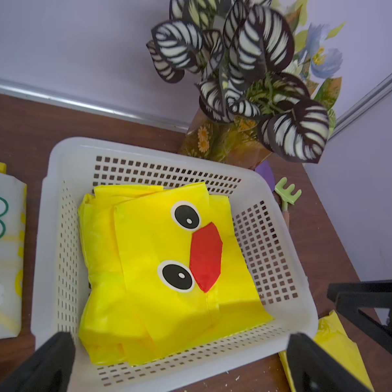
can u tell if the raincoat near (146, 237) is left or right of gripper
Left.
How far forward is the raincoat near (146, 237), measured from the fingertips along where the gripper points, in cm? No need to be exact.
21 cm.
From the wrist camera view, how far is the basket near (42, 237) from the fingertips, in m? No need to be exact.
0.17 m.
